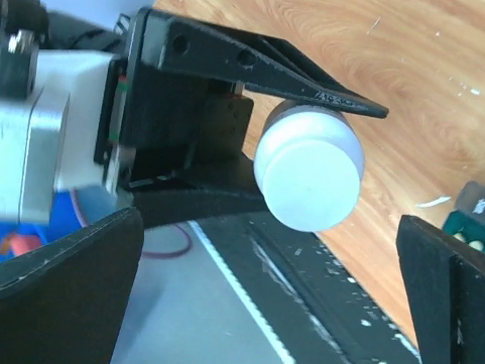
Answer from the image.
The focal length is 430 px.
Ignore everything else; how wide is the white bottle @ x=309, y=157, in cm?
4.7 centimeters.

